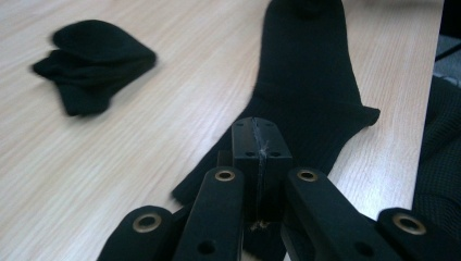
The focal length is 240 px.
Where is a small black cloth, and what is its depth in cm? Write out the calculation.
Pixel: (100, 59)
Opposite edges: (58, 90), (124, 31)
Size in pixels = √((124 - 58)² + (90 - 31)²) = 89 px
Real size ≈ 7.3 cm
Depth = focal length · real size / size in pixels = 240 · 7.3 / 89 = 19.7 cm
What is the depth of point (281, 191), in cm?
7.9
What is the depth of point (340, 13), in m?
0.25
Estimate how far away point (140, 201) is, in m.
0.14
